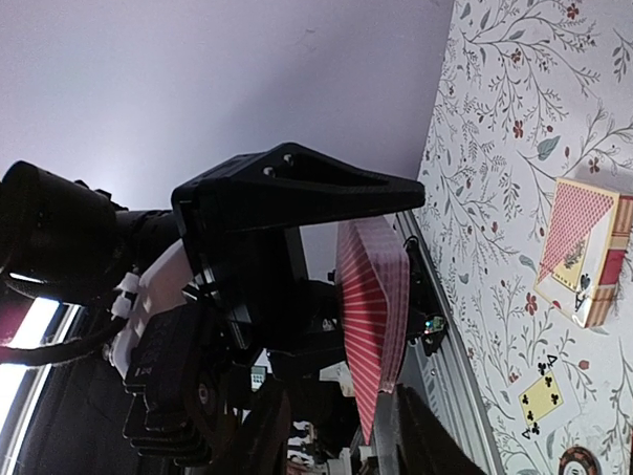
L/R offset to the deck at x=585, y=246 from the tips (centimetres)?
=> Lining my fingers up with the deck at x=585, y=246 takes a sideways move of 16.3 centimetres to the right.
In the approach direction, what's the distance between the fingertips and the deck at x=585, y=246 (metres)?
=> Only counting the approach direction, the deck at x=585, y=246 is forward of the fingertip plane by 0.105 metres.
